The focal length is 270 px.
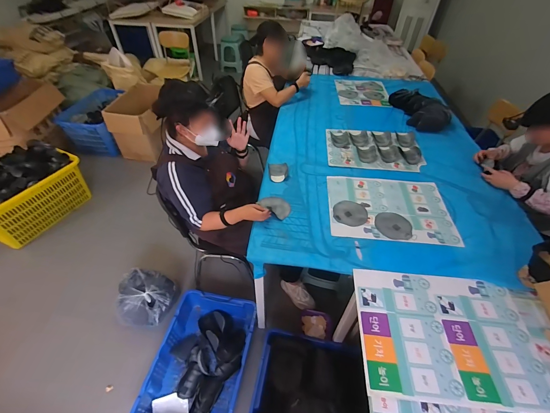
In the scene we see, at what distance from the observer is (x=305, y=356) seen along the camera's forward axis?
4.445ft

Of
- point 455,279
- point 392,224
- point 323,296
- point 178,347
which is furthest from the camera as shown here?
point 323,296

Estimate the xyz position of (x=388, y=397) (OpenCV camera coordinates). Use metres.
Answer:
(0.316, 0.529, 0.740)

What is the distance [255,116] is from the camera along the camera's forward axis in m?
2.285

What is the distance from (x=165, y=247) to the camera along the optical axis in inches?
78.60

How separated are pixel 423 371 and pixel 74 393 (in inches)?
66.84

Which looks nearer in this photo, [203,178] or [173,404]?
[203,178]

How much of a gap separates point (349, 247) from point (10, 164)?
2.543 m

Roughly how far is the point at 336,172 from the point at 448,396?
3.359 ft

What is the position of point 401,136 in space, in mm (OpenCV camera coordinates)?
(814, -449, 1714)

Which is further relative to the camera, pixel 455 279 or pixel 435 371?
pixel 455 279

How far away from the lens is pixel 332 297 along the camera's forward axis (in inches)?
66.14

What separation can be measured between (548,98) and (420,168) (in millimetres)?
663

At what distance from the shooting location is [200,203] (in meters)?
1.214

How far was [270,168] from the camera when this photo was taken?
55.34 inches

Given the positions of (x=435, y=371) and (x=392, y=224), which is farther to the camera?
(x=392, y=224)

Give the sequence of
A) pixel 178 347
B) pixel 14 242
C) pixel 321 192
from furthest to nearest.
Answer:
pixel 14 242, pixel 178 347, pixel 321 192

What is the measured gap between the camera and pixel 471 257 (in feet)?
3.544

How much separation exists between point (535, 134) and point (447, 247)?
96.3 cm

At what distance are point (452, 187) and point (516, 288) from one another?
574 mm

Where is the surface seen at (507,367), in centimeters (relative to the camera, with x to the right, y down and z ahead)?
(69.9, 48.4, 80.0)

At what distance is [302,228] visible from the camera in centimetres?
114.9

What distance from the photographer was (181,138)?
1.180 meters
